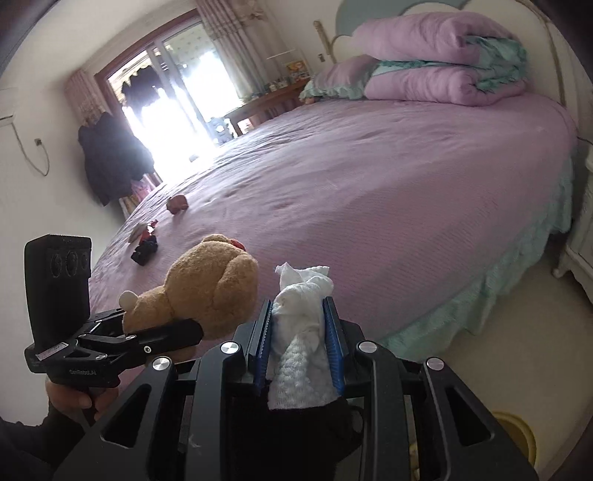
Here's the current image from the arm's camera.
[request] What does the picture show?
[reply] A bedroom with a large bed in pink and mint-green bedding, seen past a gripper with a white cloth between its fingers, while a hand-held device is near a tan plush toy at the left.
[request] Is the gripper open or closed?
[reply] Partly closed, around white cloth
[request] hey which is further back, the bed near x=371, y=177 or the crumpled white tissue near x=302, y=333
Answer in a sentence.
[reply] Comparing the crumpled white tissue near x=302, y=333 and the bed near x=371, y=177, the more distant object is the bed.
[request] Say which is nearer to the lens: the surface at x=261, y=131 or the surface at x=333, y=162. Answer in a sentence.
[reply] In the comparison between the surface at x=261, y=131 and the surface at x=333, y=162, the closer to the camera is the surface at x=333, y=162.
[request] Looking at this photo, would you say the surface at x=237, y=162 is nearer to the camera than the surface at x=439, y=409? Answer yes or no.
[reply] no
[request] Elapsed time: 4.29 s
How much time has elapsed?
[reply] The elapsed time is 4.29 s.
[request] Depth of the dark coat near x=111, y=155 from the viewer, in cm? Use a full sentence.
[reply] The camera's distance to the dark coat near x=111, y=155 comes out to 159.5 cm.
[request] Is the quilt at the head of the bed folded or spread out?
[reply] Folded
